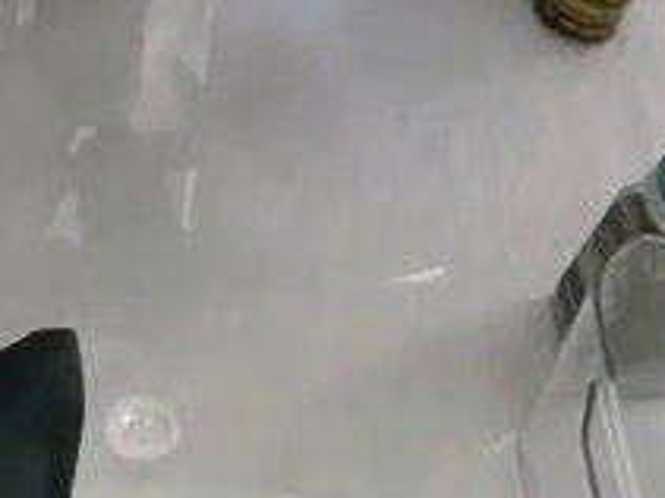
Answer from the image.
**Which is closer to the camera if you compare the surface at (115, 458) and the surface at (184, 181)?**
surface at (115, 458)

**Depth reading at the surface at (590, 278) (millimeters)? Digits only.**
424

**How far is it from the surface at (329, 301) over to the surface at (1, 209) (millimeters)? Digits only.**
142

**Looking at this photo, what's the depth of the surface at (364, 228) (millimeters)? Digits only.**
460

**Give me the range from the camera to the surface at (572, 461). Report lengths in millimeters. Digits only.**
416

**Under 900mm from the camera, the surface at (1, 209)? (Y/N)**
Y

